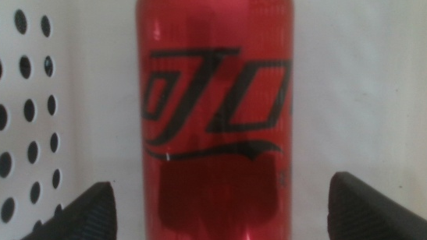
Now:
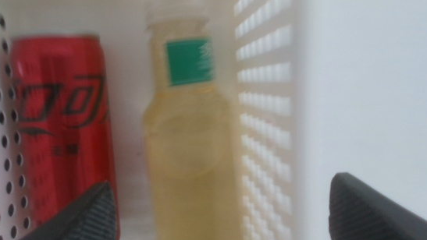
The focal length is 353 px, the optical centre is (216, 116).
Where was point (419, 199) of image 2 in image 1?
out of view
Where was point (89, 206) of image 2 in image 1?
on the gripper
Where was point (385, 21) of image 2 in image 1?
out of view
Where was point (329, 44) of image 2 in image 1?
out of view
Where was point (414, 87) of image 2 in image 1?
out of view
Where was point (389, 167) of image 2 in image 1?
out of view
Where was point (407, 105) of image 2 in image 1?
out of view
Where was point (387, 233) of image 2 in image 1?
on the gripper
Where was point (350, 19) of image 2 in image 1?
out of view
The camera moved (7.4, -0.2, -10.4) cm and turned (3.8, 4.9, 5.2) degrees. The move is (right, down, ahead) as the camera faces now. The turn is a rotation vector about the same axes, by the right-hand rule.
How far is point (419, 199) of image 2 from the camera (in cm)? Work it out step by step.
Same point in image 1: out of view, so can't triangulate
Estimated depth: about 27.9 cm
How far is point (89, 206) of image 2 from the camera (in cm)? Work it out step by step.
Same point in image 1: it moves with the camera, so can't triangulate
Estimated depth: about 9.7 cm
